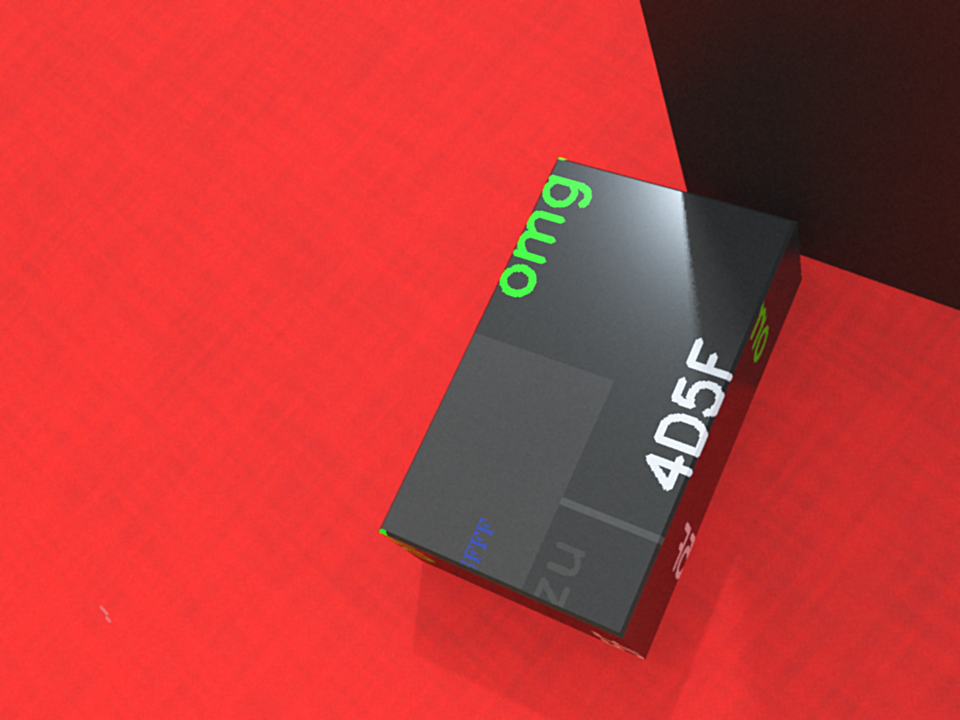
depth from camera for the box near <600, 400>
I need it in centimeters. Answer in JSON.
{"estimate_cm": 24.8}
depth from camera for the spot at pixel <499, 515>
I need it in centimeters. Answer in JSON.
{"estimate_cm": 24.5}
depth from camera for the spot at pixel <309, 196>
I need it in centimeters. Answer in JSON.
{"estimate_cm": 32.7}
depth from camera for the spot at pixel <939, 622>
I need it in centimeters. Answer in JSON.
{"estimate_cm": 24.2}
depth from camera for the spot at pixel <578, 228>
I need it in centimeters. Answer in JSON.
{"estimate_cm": 26.5}
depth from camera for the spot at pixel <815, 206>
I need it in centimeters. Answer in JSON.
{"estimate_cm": 25.5}
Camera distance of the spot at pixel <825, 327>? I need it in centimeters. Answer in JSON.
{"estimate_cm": 27.2}
